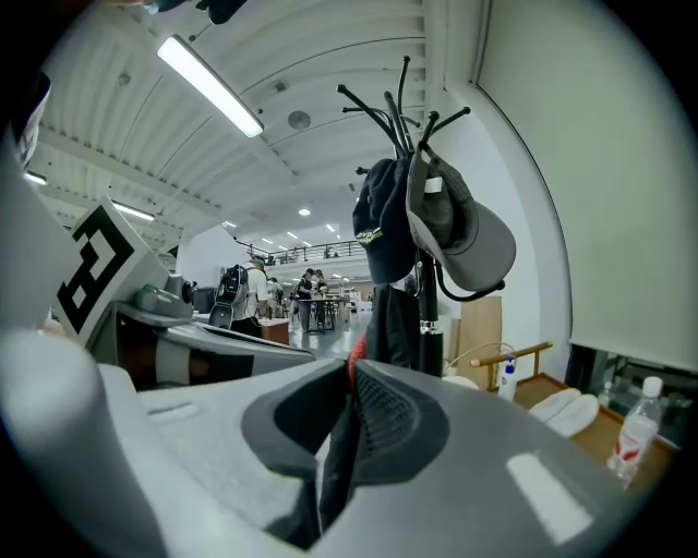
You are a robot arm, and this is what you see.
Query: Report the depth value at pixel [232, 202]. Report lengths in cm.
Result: 258.6 cm
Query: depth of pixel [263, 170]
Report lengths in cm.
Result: 199.5 cm
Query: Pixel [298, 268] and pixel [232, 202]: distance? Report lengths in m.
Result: 2.065 m
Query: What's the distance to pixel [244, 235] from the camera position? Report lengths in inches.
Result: 152.3 in
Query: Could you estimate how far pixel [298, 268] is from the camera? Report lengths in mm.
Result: 3956 mm
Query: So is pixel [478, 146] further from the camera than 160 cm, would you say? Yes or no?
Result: no
